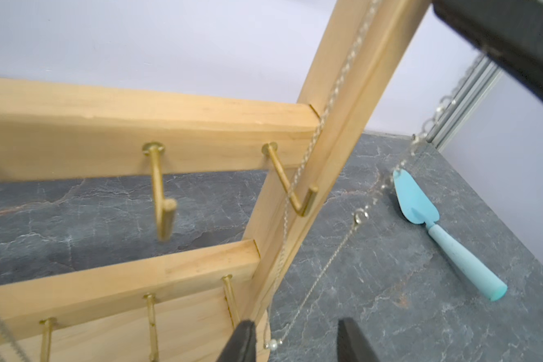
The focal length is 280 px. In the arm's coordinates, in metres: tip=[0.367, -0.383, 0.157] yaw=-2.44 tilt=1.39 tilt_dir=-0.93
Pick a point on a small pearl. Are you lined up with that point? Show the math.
Small pearl: at (272, 346)
Going straight down, the gripper lands: below the image
Error right in the image: about 0.029 m
Error up in the image: about 0.049 m
Image right, in the arm's axes = (cos(yaw), sin(yaw)) = (cos(-2.44), sin(-2.44)) = (-0.764, -0.645)
Image up, in the arm's axes = (-sin(yaw), cos(yaw)) = (0.645, -0.764)
Move = error right * image right + error up * image up = 0.029 * (-0.764, -0.645) + 0.049 * (0.645, -0.764) = (0.009, -0.056) m
Goal = tip + move = (0.367, -0.383) + (0.009, -0.056) = (0.376, -0.439) m
Length of the move = sqrt(0.009^2 + (-0.056)^2) = 0.057 m
Lined up (within 0.02 m)? 0.057 >= 0.02, so no
